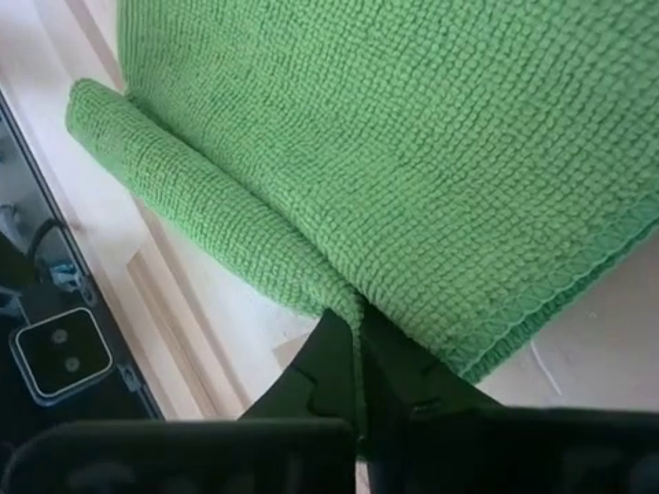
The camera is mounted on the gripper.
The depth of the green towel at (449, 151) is 9.8 cm.
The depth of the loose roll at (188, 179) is 13.1 cm.
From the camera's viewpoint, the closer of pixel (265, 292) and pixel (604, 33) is pixel (604, 33).
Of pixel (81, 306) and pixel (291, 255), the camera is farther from pixel (81, 306).
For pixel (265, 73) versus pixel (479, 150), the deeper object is pixel (265, 73).
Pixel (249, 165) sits 12.8 cm from the camera.
